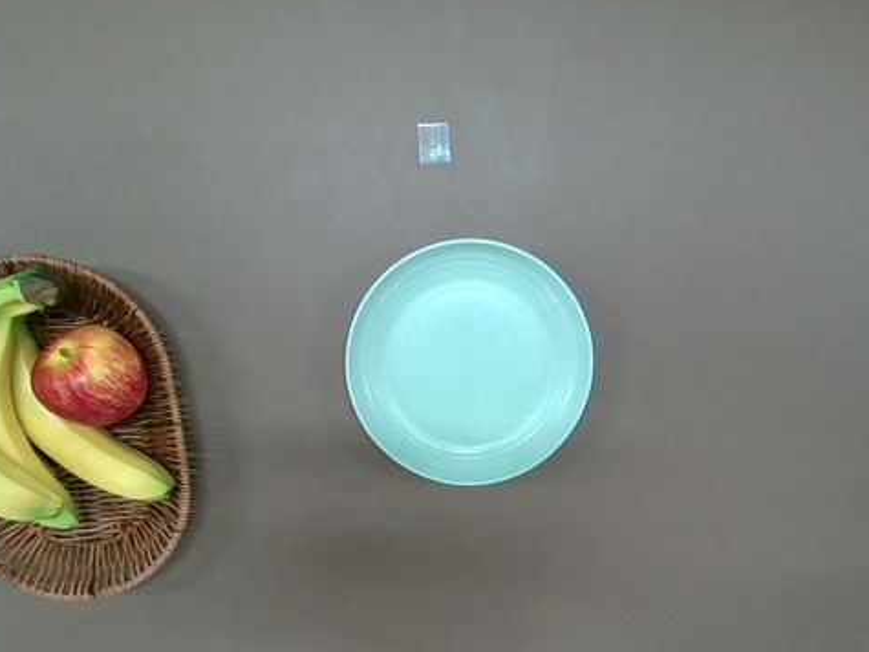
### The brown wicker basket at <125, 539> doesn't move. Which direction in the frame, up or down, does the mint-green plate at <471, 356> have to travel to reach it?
Down.

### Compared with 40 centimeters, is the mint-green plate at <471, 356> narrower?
Yes.

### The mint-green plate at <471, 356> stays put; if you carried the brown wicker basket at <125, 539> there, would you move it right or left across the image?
Right.

